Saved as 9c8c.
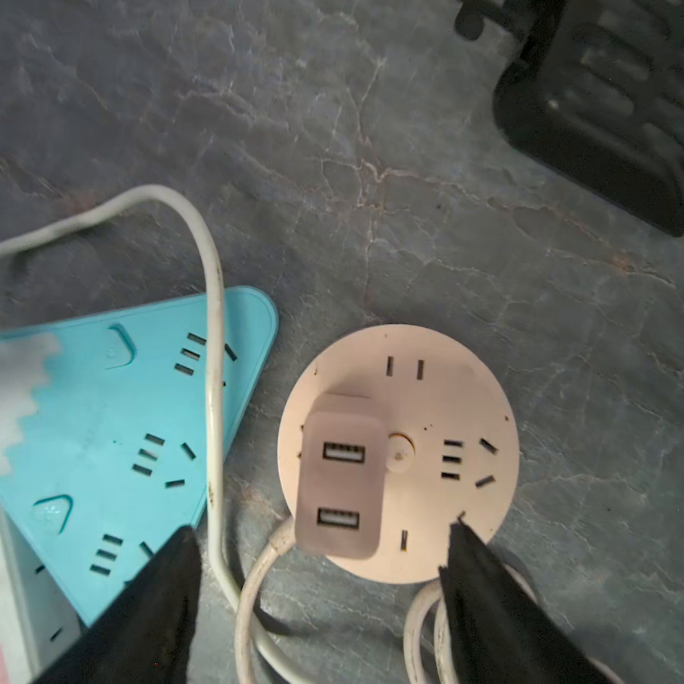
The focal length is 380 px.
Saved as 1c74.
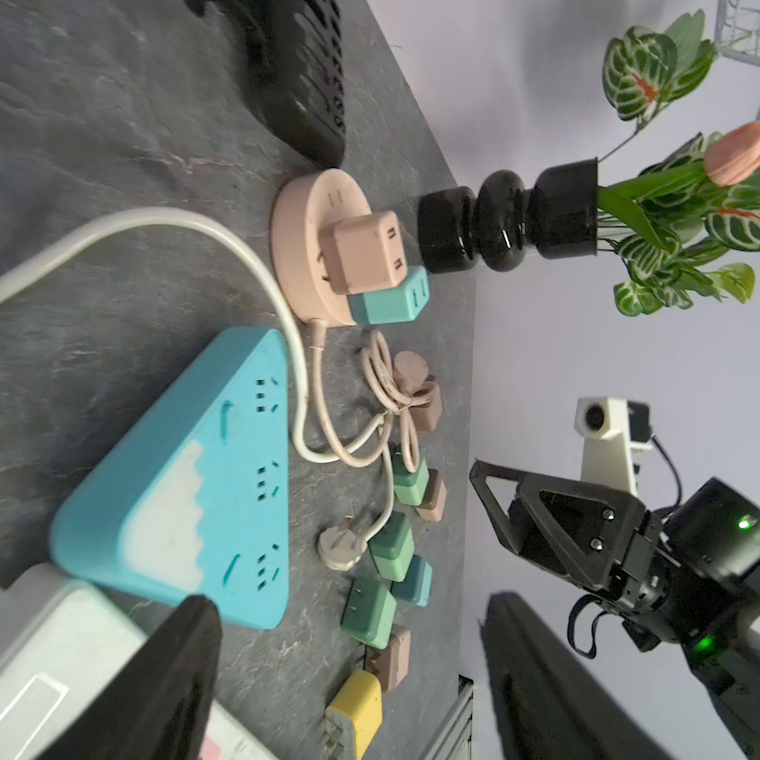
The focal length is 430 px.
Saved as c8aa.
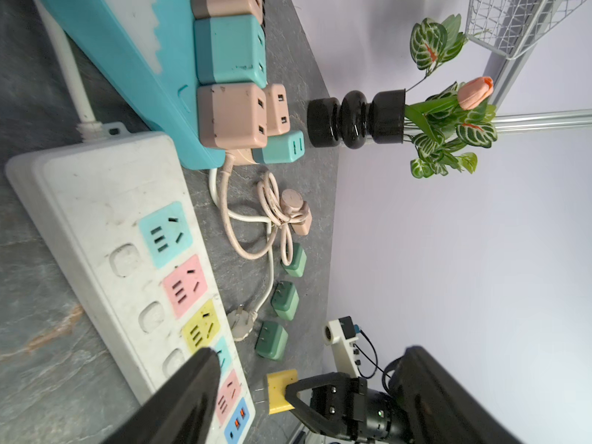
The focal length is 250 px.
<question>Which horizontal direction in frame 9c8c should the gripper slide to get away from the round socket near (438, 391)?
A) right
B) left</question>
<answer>B)</answer>
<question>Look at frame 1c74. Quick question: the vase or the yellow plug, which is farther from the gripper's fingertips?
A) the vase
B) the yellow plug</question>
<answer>A)</answer>
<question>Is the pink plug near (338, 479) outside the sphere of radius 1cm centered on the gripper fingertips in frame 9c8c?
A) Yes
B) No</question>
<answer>A)</answer>
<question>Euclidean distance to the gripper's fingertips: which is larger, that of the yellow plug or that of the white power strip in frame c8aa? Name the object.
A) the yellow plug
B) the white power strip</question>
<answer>A)</answer>
